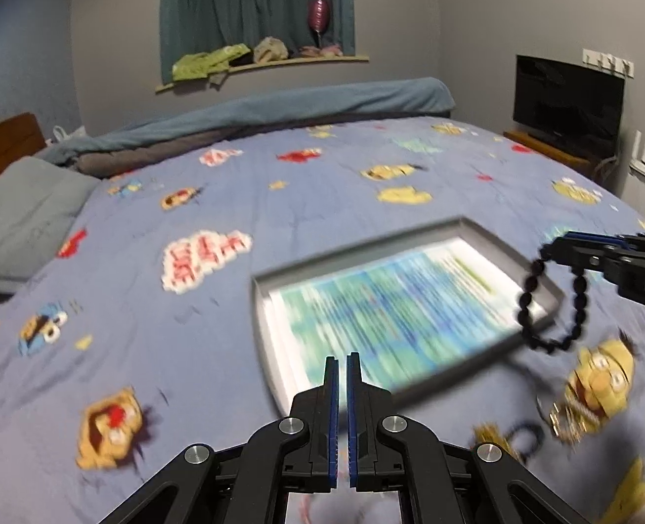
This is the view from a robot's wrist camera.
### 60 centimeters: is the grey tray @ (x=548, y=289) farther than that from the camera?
No.

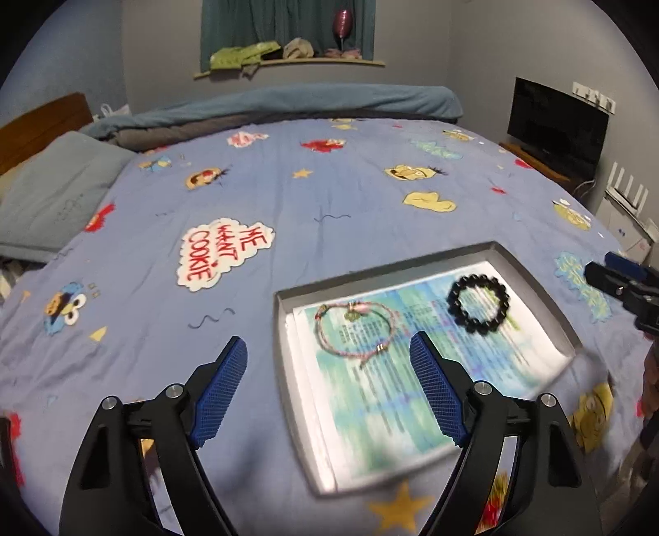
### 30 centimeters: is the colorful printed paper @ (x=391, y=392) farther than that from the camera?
No.

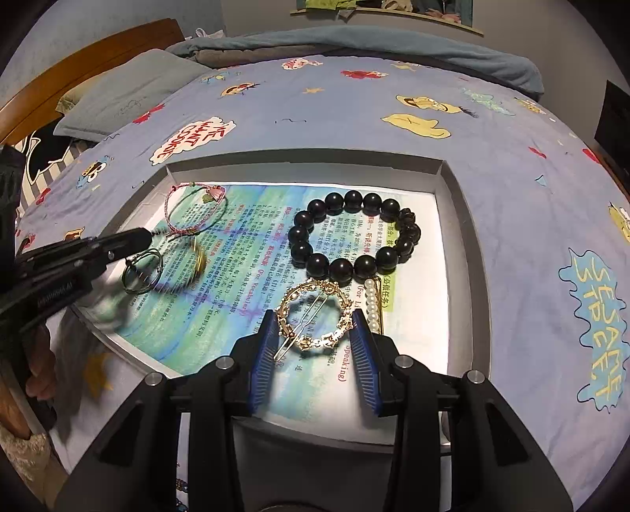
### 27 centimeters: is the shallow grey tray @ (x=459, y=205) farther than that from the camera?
No.

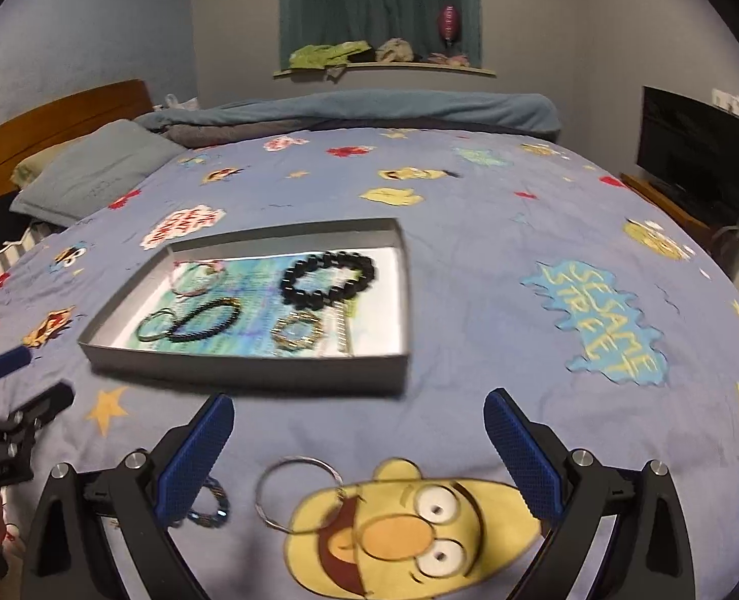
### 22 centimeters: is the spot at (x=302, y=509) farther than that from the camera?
No.

